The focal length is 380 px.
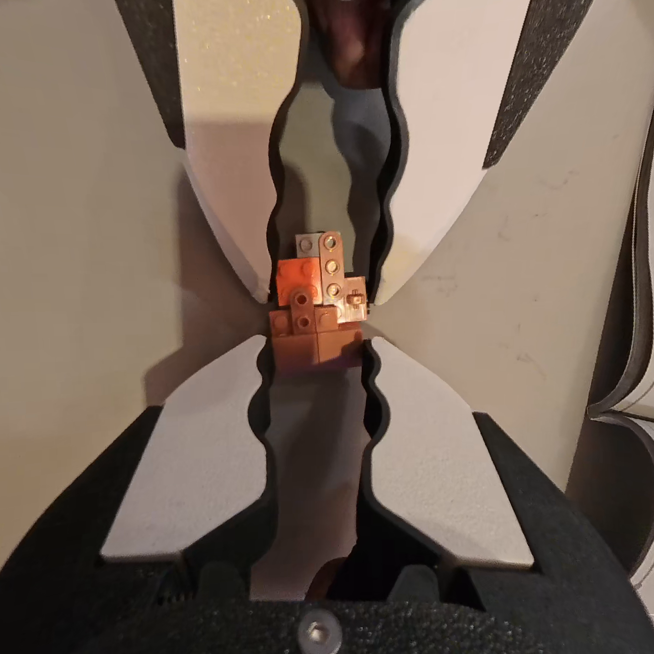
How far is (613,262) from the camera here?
0.593ft

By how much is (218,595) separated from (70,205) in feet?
0.463

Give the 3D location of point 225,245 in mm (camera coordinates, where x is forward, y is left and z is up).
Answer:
(124, 32, 24)

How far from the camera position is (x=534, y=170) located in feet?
0.575

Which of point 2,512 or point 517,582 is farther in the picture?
point 2,512

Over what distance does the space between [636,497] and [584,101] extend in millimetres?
182

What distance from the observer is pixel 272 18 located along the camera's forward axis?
0.290 ft

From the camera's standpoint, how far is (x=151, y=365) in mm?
142

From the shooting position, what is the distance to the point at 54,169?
0.140m

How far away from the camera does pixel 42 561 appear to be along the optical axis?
5.6 cm

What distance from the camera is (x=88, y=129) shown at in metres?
0.143

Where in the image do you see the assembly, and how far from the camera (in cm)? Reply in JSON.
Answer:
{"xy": [297, 280], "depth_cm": 13.9}

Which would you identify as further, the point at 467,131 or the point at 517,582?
the point at 467,131

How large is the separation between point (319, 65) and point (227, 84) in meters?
0.081

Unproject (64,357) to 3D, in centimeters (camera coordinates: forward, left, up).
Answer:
(13.6, 9.5, -1.3)

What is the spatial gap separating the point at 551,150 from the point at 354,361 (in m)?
0.129

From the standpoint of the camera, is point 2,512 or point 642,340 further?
point 642,340

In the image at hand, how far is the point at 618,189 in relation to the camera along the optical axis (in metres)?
0.183
